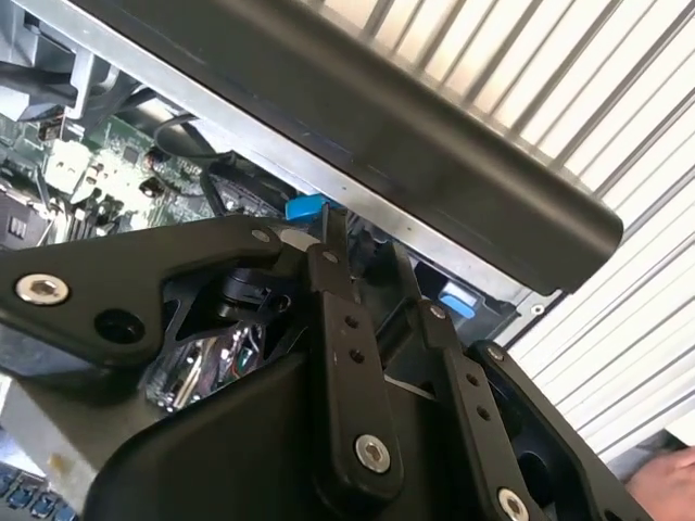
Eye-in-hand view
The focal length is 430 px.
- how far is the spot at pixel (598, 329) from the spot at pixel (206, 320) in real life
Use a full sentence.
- The spot at pixel (206, 320) and the spot at pixel (598, 329) sit about 36.3 cm from each other.
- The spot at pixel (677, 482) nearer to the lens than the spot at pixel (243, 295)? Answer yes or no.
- No.
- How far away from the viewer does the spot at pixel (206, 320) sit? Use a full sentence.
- The distance from the camera to the spot at pixel (206, 320) is 10.0 cm.
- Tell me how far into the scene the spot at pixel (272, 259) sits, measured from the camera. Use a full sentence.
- In this image, the depth of the spot at pixel (272, 259) is roughly 10.7 cm.
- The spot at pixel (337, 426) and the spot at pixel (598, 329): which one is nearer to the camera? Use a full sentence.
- In the depth comparison of the spot at pixel (337, 426) and the spot at pixel (598, 329), the closer one is the spot at pixel (337, 426).
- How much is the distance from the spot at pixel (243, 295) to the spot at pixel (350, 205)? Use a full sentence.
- Taking depth into account, the spot at pixel (243, 295) and the spot at pixel (350, 205) are 6.7 cm apart.
